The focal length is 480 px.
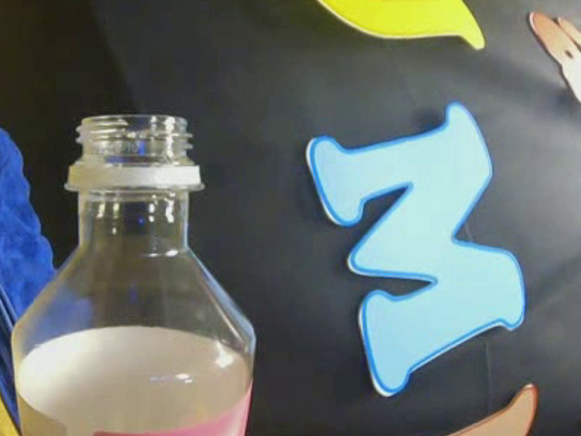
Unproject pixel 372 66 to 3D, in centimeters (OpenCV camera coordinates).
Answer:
(10.1, -18.6, 48.9)

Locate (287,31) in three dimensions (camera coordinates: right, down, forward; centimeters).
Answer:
(1.1, -22.1, 46.0)

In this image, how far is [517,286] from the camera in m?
0.548

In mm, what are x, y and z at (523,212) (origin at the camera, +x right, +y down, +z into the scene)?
(315, -16, 563)

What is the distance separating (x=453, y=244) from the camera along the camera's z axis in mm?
508

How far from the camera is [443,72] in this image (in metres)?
0.527

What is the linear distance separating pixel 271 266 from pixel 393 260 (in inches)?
5.24

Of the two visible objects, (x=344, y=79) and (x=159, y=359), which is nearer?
(x=159, y=359)

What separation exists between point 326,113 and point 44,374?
1.419ft

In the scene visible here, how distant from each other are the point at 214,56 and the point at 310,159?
0.488 feet

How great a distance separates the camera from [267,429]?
0.433m

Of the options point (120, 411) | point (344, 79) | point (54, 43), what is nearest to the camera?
point (120, 411)

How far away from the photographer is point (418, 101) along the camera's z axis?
0.506 m

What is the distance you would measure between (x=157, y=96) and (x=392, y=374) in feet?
1.315

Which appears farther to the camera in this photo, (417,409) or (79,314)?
(417,409)

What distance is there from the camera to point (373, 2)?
19.38 inches

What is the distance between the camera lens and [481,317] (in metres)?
0.521

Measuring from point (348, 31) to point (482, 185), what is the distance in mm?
248

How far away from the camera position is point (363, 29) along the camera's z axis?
48.4 cm

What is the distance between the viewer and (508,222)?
0.548 metres

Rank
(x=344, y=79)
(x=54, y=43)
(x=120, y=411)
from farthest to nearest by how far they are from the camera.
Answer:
(x=344, y=79)
(x=54, y=43)
(x=120, y=411)

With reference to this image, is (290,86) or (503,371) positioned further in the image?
(503,371)

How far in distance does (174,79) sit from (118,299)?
1.296 feet
